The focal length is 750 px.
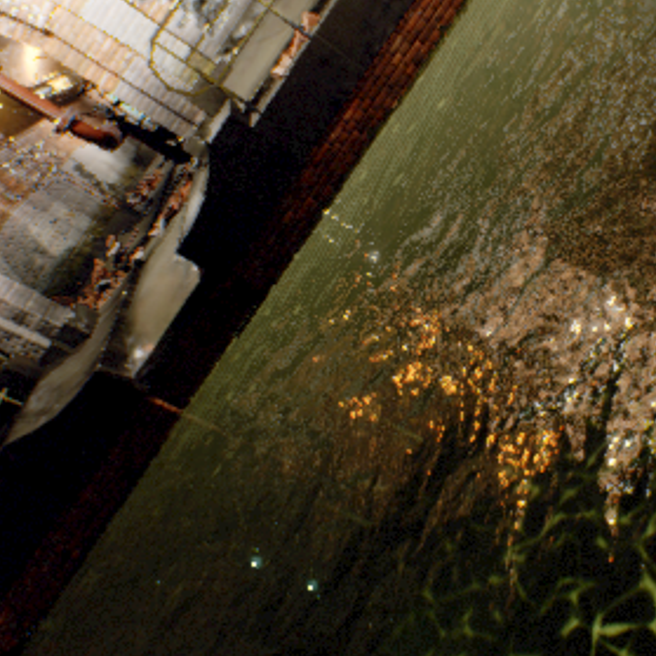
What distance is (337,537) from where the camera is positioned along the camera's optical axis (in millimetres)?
10834

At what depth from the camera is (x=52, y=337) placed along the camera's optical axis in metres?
11.7

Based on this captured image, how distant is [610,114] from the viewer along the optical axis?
8933mm

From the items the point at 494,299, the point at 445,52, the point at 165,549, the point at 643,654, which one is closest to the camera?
the point at 643,654

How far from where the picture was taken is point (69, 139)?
2294 cm

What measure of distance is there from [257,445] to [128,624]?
2.93 metres

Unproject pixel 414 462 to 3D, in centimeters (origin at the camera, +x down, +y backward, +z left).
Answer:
(182, -1054, -127)

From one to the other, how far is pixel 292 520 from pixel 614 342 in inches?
193

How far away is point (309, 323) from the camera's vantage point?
385 inches

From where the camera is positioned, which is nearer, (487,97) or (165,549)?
(487,97)

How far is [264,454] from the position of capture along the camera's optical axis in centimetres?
1020

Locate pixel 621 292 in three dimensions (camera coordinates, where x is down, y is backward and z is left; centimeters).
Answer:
(-44, -900, -372)

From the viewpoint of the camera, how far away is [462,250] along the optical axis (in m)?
9.42

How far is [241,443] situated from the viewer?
33.1ft

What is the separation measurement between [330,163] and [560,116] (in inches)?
116

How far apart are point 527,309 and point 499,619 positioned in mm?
3795

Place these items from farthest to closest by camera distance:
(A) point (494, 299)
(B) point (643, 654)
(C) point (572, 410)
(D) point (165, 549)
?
(D) point (165, 549), (A) point (494, 299), (C) point (572, 410), (B) point (643, 654)

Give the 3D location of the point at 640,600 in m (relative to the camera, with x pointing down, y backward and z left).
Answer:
(2.76, -7.44, -3.18)

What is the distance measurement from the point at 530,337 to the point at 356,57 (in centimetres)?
424

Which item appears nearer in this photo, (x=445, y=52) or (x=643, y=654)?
(x=643, y=654)

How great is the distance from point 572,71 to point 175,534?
25.4 feet

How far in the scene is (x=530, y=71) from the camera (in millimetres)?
8628

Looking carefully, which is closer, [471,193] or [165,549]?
[471,193]
